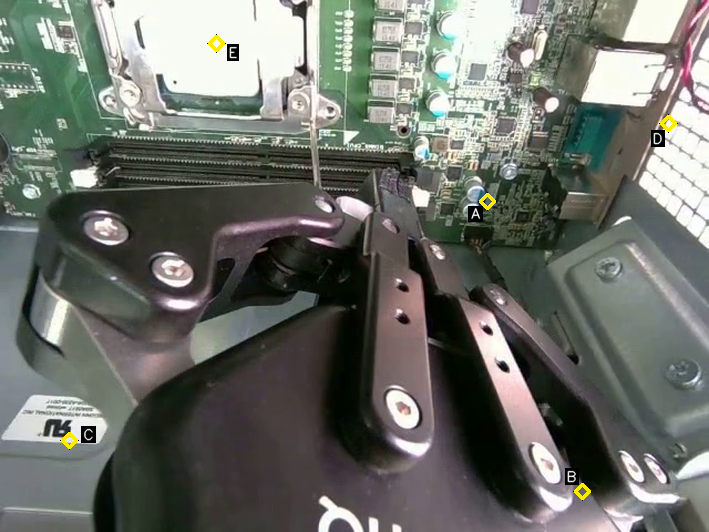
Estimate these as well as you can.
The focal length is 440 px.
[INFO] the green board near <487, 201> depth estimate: 8.2 in.
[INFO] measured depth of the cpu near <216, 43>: 6.5 in.
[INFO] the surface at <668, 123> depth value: 5.7 in.
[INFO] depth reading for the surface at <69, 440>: 5.2 in.
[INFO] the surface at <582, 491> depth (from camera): 3.1 in.
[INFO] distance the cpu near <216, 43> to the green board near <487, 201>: 5.3 in.
